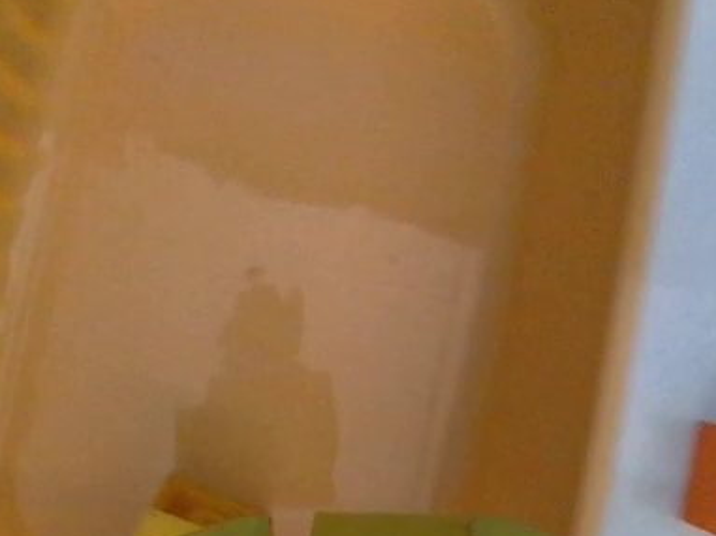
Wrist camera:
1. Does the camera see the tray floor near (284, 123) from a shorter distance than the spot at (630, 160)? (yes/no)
No.
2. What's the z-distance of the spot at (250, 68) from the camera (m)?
0.214 metres.
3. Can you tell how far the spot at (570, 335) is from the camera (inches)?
6.8 inches.
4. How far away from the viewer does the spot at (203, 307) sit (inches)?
8.3 inches.
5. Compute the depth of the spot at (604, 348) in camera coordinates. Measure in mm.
157 millimetres.
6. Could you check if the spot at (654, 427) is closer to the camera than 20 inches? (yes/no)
Yes.
